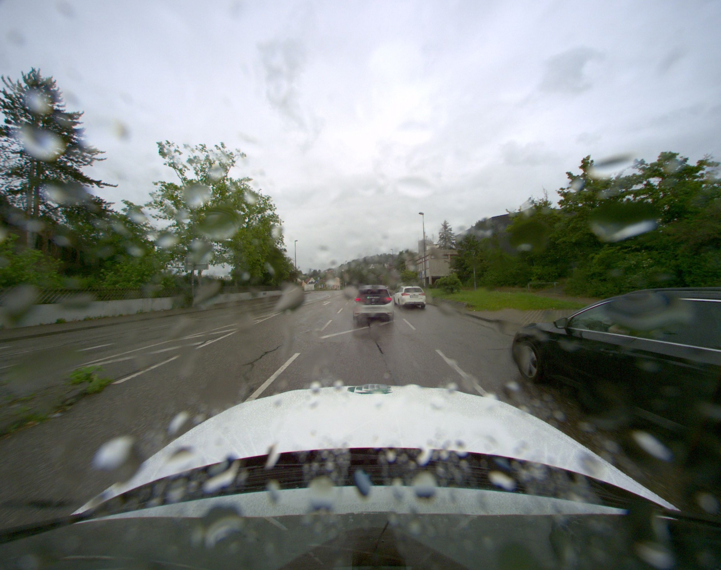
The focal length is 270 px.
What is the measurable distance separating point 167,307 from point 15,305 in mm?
7942

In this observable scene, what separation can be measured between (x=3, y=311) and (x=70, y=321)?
250cm

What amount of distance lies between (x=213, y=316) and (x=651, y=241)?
88.8 ft

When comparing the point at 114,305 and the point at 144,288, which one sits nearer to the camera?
the point at 114,305

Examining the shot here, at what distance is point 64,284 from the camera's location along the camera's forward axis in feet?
50.0

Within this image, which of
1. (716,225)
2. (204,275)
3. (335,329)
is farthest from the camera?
(204,275)

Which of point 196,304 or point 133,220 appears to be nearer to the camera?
point 196,304

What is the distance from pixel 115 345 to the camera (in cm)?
744

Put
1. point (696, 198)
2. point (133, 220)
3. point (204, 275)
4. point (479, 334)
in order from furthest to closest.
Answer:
point (204, 275), point (133, 220), point (696, 198), point (479, 334)

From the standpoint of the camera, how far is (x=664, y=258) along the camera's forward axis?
16137 mm

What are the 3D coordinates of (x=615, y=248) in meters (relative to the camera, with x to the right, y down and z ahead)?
(16.40, -2.28, 17.69)

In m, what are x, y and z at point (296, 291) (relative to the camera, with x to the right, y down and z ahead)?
(-13.90, 1.64, 53.98)

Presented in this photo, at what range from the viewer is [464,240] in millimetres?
37549

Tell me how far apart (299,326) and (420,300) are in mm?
8745

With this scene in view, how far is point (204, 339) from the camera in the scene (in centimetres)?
780

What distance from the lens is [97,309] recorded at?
14637 mm

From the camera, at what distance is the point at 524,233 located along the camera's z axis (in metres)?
28.1

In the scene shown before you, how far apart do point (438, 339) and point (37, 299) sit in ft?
56.9

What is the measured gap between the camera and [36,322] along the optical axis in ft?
39.3

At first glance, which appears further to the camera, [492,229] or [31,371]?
[492,229]

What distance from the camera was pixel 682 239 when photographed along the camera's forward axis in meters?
13.9

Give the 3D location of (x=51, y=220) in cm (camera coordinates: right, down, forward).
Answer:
(-2419, -482, 2077)

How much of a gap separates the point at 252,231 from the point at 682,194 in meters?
34.8
